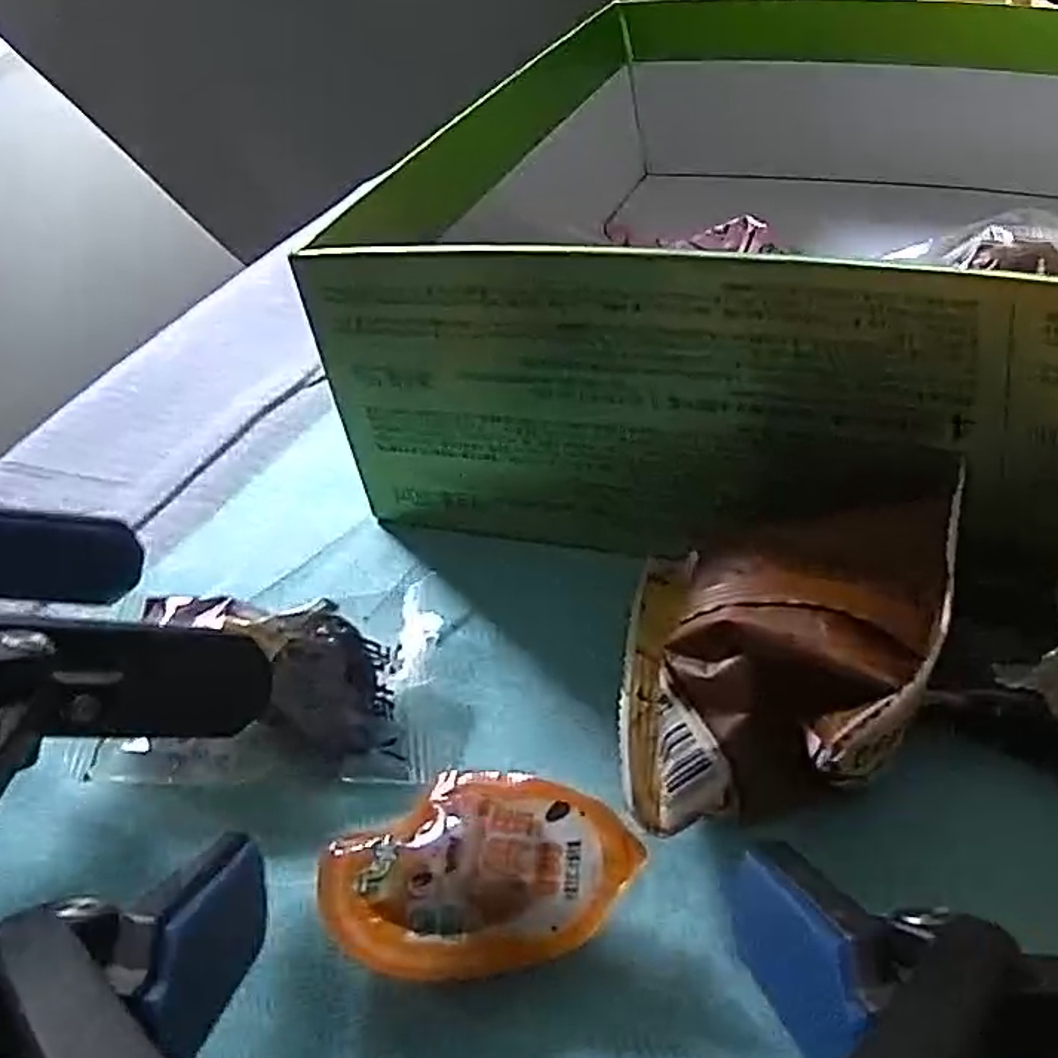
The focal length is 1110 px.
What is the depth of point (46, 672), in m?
0.149
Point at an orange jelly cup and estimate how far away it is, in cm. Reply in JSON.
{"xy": [477, 892], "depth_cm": 14.0}
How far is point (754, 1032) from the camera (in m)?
0.148
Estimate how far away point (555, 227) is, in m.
0.327
